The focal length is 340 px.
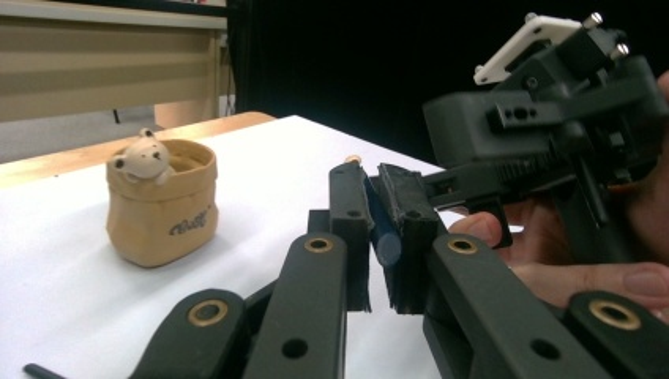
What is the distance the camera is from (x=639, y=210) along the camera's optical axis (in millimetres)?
156

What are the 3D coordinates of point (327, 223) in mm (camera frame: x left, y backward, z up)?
(2, -91, -9)

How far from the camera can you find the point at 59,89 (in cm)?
130.4

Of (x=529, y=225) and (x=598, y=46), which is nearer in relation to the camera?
(x=598, y=46)

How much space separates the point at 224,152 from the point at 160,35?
4.565 feet

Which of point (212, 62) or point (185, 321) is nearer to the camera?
point (185, 321)

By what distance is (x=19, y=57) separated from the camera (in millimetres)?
1184

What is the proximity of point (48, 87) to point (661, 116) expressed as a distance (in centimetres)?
169.8

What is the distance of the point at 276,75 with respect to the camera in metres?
1.362

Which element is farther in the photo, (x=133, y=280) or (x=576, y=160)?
(x=133, y=280)

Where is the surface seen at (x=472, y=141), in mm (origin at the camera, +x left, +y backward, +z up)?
(-45, -112, 16)

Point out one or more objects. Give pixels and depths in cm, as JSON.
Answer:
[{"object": "tan pot", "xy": [161, 206], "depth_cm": 24.3}]

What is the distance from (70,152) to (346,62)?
0.831 metres

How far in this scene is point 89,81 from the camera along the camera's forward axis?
1.374m

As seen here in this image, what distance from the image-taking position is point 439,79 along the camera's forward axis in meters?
0.882

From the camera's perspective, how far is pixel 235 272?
276 millimetres

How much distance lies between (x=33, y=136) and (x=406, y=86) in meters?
2.038

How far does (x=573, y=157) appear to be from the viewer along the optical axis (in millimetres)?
135
